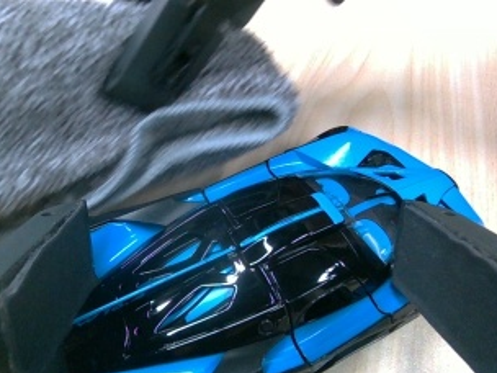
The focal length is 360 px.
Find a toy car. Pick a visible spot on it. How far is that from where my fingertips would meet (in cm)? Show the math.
Where the fingertips would meet: at (238, 220), depth ≈ 11.4 cm
Toy car: at (244, 292), depth ≈ 8.0 cm
Ahead = object depth - fingertip depth = 8.0 - 11.4 = -3.4 cm
Right of the fingertips ≈ -0.1 cm
Down from the fingertips ≈ 1.4 cm
Straight-line distance = √(ahead² + right² + down²) = √((-3.4)² + (-0.1)² + 1.4²) = 3.7 cm
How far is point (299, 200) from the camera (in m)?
0.111
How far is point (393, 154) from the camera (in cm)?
12.7
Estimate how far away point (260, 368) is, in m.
0.083
